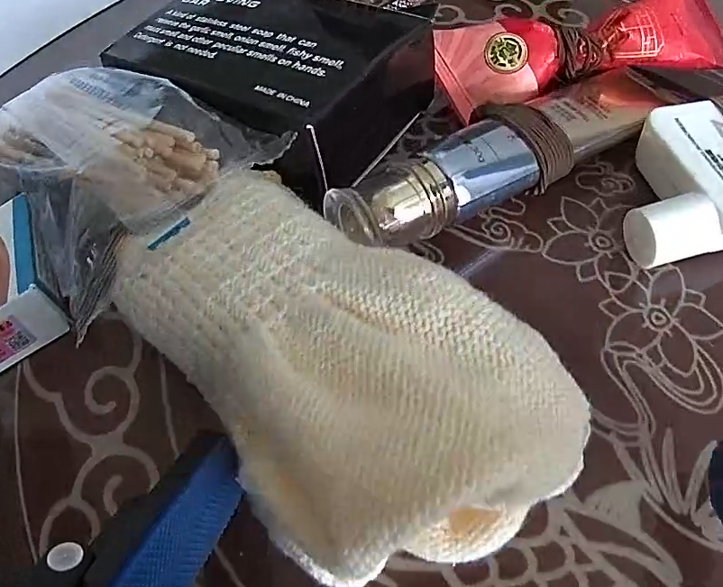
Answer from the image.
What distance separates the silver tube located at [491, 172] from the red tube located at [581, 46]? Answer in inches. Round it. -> Best guess: 3 in.
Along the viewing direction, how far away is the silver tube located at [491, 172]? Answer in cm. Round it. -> 13 cm.
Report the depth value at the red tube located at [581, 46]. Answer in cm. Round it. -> Its depth is about 16 cm.
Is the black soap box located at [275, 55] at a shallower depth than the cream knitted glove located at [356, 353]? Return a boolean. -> False
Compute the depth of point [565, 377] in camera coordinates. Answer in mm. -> Around 90 mm.
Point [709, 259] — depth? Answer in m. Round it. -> I'd say 0.14 m.
